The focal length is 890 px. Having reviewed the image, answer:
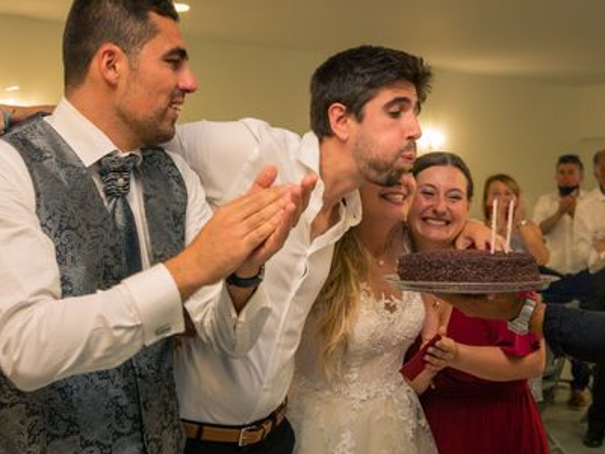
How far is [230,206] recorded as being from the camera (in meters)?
1.43

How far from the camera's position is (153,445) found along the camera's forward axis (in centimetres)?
161

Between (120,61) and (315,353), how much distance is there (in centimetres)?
111

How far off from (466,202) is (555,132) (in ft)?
40.3

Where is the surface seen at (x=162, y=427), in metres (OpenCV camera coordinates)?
(-0.26, 0.37, 1.65)

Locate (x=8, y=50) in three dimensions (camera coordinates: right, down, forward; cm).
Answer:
(-279, -167, 859)

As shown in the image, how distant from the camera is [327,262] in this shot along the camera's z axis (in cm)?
224

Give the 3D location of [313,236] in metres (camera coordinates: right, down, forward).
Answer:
(0.03, 0.03, 2.28)

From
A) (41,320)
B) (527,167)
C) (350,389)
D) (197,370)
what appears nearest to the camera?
(41,320)

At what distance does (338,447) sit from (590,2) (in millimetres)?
6396

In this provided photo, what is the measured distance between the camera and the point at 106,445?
156 centimetres

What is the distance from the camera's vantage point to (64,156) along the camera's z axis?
1.61 metres

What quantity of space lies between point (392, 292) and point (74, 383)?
1.25 metres

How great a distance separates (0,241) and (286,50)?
9.53 meters

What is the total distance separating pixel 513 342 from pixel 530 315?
1.38 feet

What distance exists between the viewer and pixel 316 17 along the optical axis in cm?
856

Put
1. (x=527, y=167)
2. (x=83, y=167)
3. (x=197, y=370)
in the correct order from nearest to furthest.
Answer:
1. (x=83, y=167)
2. (x=197, y=370)
3. (x=527, y=167)

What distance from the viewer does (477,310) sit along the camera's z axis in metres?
2.12

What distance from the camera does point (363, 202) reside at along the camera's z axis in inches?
103

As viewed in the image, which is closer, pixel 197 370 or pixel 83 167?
pixel 83 167

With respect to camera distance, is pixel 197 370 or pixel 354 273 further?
pixel 354 273

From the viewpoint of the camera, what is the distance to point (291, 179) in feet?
7.39
